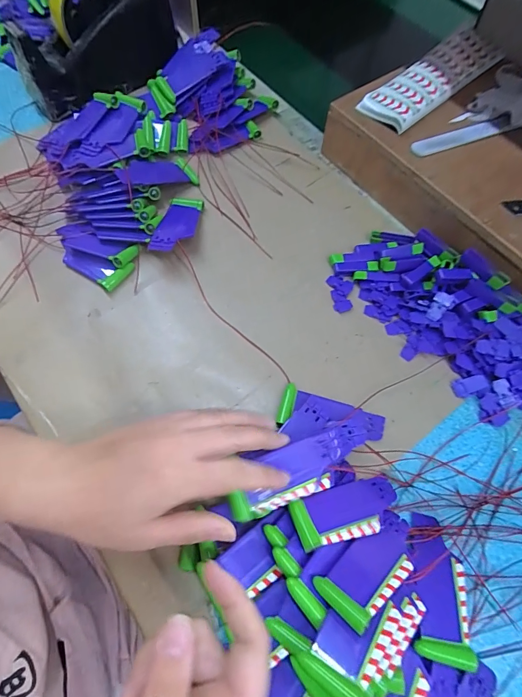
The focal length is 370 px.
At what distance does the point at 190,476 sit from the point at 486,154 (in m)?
0.412

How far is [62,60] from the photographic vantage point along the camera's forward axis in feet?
1.375

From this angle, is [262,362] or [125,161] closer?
[262,362]

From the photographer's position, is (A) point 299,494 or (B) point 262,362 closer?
(A) point 299,494

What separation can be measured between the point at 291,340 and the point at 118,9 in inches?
16.51

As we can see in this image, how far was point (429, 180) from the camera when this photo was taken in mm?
355

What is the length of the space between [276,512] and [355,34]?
0.736m

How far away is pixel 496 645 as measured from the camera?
260mm

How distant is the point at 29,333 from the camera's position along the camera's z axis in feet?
1.143

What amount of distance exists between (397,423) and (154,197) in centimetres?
33.1

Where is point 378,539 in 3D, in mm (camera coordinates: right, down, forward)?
(85, 139, 268)

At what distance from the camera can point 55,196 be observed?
397 millimetres

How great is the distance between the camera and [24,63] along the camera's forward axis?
15.84 inches

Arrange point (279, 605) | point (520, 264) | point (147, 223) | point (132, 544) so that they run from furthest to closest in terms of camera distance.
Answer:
1. point (147, 223)
2. point (520, 264)
3. point (279, 605)
4. point (132, 544)

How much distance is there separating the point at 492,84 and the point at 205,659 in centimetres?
56.9

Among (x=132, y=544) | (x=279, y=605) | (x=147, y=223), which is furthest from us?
(x=147, y=223)

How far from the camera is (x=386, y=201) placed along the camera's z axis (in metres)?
0.413

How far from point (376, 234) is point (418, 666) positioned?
35.6cm

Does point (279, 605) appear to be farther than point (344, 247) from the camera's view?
No

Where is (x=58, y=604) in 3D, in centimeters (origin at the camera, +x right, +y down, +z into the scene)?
(-17.3, 21.8, 31.5)

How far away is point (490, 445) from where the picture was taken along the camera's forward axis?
313mm

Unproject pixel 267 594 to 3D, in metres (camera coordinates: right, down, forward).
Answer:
(0.004, 0.169, 0.254)

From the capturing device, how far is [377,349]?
347 mm
